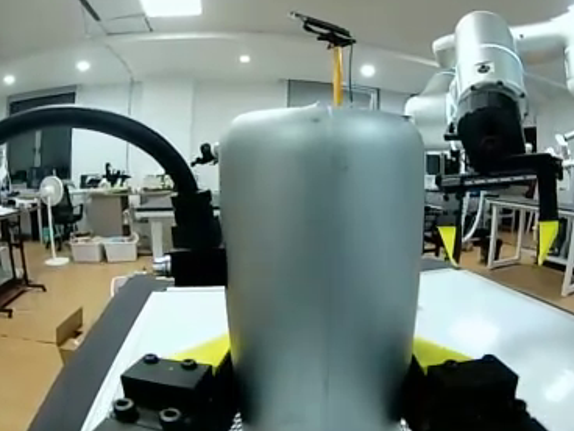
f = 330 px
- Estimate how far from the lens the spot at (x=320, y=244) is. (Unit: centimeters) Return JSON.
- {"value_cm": 7.0}
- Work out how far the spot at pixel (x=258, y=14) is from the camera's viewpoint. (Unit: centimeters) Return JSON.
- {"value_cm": 303.9}
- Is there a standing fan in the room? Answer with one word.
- Yes
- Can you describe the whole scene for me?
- A large silvery-grey cylindrical object fills the middle of the view, held between black gripper parts with yellow fingers above a white tabletop. To the right is a white and black robot arm with yellow-tipped fingers, and a thick black cable curves in from the left. Behind them is a bright room with a wooden-toned floor, desks, a white fan and ceiling lights.
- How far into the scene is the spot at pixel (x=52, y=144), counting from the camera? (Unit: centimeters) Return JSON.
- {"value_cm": 431.8}
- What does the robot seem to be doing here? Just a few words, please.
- Gripping a silvery-grey cylindrical object
